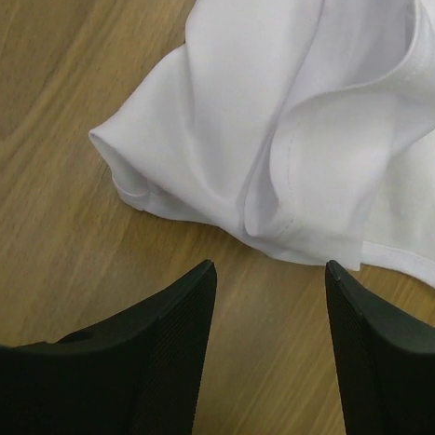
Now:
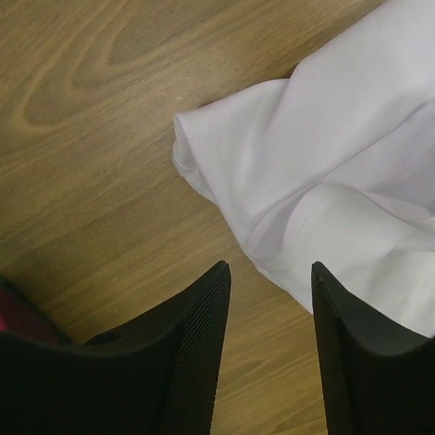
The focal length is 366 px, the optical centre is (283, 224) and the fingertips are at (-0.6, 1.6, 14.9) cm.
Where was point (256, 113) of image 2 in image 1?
[174, 92]
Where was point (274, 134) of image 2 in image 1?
[204, 106]
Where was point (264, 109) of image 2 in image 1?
[179, 84]
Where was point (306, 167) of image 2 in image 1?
[257, 117]
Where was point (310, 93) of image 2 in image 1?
[214, 42]
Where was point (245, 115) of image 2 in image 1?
[165, 97]
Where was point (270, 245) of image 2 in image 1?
[270, 213]
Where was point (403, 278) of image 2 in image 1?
[419, 182]
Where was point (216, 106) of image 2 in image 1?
[130, 104]
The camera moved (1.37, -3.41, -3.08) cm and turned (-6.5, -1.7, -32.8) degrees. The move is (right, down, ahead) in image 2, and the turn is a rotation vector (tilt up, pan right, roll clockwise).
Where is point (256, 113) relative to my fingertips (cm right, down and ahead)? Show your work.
In image 1: (174, 92)
Lens distortion: small
With the camera's turn undone = (174, 92) rotated by (6.5, 1.7, 32.8) degrees = (284, 8)
Disparity in y = 8 - 113 = -105 px
Pixels from centre = 8 - 224 = -216 px
Depth = (focal length * move down - pixels from centre * move ahead) / disparity = (366 * (-3.41) - (-216) * (-3.08)) / (-105) = (-1248.06 - 665.28) / (-105) = -1913.34 / (-105) = 18.2 cm
Right of the camera = (x - centre x) * depth / focal length = (256 - 283) * 18.2 / 366 = -1.3 cm
Down from the camera = (y - centre y) * depth / focal length = (113 - 224) * 18.2 / 366 = -5.5 cm
Offset = (right, down, depth) - fingertips = (-1.3, -5.5, 18.2) - (-0.6, 1.6, 14.9) = (-0.7, -7.1, 3.3) cm
Is that point where the fingertips would close? no
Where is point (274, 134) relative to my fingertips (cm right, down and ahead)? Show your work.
In image 1: (204, 106)
Lens distortion: small
With the camera's turn undone = (204, 106) rotated by (6.5, 1.7, 32.8) degrees = (303, 38)
Disparity in y = 38 - 134 = -96 px
Pixels from centre = 38 - 224 = -186 px
Depth = (focal length * move down - pixels from centre * move ahead) / disparity = (366 * (-3.41) - (-186) * (-3.08)) / (-96) = (-1248.06 - 572.88) / (-96) = -1820.94 / (-96) = 19.0 cm
Right of the camera = (x - centre x) * depth / focal length = (274 - 283) * 19.0 / 366 = -0.5 cm
Down from the camera = (y - centre y) * depth / focal length = (134 - 224) * 19.0 / 366 = -4.7 cm
Offset = (right, down, depth) - fingertips = (-0.5, -4.7, 19.0) - (-0.6, 1.6, 14.9) = (0.1, -6.3, 4.1) cm
Is that point where the fingertips would close? no
